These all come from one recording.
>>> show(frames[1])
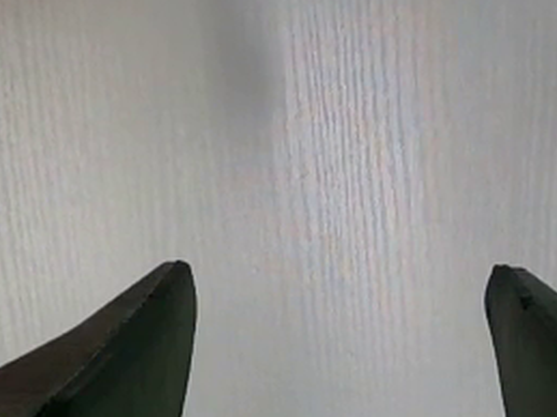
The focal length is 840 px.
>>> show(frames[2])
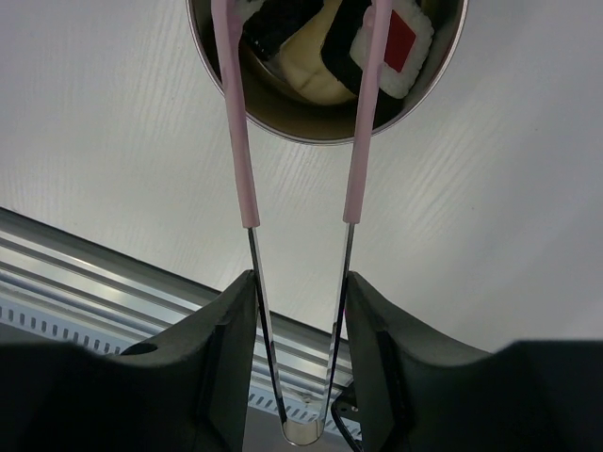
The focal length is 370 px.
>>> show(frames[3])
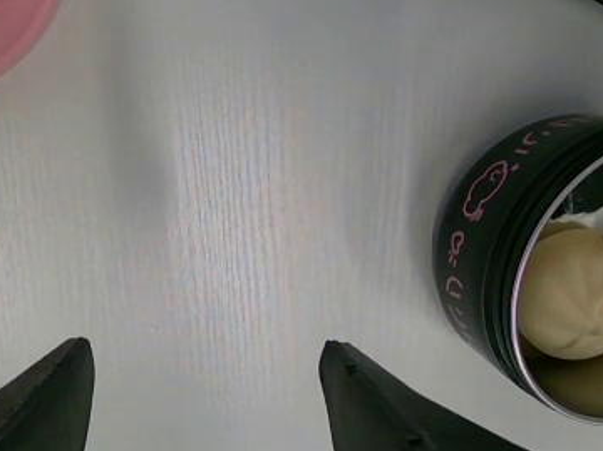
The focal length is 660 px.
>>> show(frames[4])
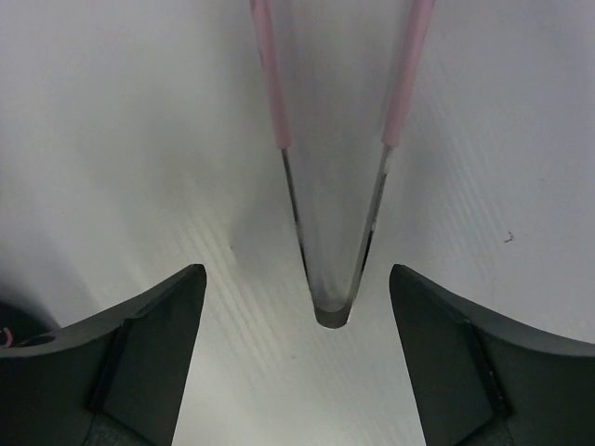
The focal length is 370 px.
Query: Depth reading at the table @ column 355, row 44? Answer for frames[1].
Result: Roughly 10.7 in.
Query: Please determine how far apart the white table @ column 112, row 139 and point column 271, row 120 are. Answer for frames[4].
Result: Roughly 2.9 in.
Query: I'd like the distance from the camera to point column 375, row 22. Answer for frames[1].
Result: Roughly 10.6 in.
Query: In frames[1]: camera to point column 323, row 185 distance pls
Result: Roughly 11.2 in.
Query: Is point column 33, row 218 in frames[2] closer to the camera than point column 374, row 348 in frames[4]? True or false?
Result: False.
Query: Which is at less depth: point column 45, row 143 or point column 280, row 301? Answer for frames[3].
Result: Point column 45, row 143.
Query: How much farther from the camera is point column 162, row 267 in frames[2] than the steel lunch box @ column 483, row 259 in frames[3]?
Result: 2.4 in.
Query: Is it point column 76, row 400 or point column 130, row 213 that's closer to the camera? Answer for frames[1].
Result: Point column 76, row 400.
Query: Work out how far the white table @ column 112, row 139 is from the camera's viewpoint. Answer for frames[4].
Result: Roughly 6.6 in.
